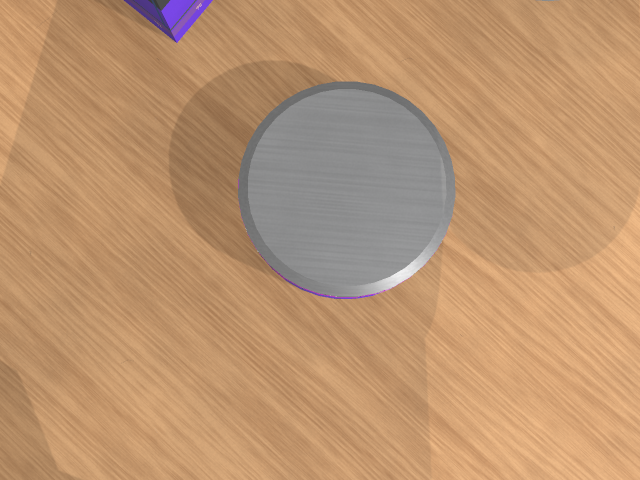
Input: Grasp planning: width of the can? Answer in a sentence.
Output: I'd put it at 84 mm.
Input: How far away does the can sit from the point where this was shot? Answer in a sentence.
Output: I'd say 418 mm.
